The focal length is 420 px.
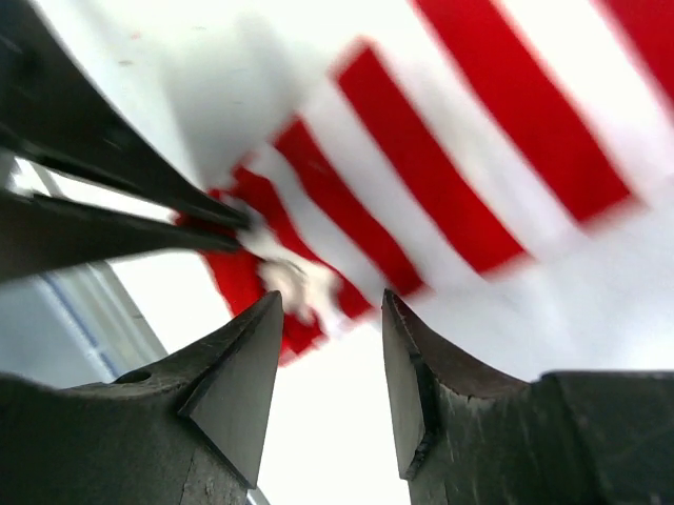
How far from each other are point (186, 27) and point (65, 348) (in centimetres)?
29.8

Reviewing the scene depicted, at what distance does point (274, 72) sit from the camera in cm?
14.6

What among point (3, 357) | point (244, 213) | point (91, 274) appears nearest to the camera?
point (244, 213)

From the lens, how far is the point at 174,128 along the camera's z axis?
0.18m

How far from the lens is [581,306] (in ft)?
0.42

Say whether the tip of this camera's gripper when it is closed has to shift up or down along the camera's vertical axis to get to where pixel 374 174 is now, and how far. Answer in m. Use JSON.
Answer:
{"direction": "up", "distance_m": 0.045}

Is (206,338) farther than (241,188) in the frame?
No

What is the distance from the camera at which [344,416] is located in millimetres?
209

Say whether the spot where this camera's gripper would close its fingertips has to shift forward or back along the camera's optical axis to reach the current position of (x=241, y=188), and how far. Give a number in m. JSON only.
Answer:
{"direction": "forward", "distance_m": 0.020}

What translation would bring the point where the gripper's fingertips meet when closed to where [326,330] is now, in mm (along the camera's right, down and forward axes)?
(-3, 16, 28)

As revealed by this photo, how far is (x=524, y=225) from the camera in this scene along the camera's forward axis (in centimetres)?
12.7

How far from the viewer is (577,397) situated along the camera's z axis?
0.03 meters

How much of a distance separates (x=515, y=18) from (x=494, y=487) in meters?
0.11

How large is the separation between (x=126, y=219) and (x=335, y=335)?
0.10 metres

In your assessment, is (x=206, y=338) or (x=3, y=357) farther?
(x=3, y=357)

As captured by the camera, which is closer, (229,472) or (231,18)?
(229,472)

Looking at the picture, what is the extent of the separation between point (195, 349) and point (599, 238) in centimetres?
11.3

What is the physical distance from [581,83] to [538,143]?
18 mm

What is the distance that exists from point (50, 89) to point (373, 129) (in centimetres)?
8.9

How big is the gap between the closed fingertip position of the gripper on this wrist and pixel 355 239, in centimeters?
2.5

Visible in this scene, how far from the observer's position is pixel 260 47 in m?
0.14

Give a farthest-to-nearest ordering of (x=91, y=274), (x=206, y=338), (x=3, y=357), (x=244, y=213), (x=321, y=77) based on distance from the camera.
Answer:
1. (x=3, y=357)
2. (x=91, y=274)
3. (x=244, y=213)
4. (x=321, y=77)
5. (x=206, y=338)

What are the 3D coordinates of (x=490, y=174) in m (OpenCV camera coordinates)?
(0.044, -0.023, 0.126)

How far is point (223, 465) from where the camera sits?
82 mm

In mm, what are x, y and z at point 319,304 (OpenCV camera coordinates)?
(-11, 22, 172)

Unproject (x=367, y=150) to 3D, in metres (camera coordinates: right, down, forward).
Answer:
(0.007, -0.034, 0.141)

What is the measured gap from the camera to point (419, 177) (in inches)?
5.36
